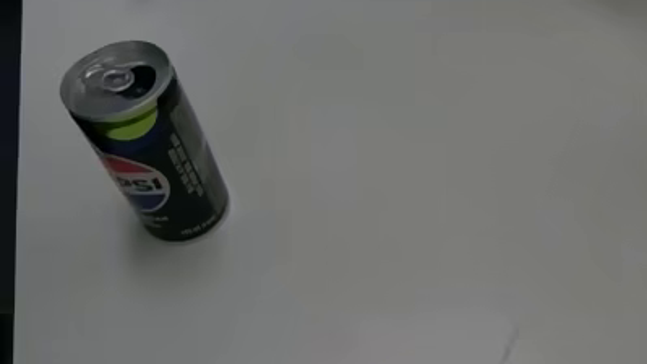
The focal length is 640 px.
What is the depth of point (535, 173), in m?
0.376
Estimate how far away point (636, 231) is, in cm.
35.0
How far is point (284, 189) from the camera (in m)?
0.376
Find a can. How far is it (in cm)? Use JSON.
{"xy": [137, 109], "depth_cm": 28.1}
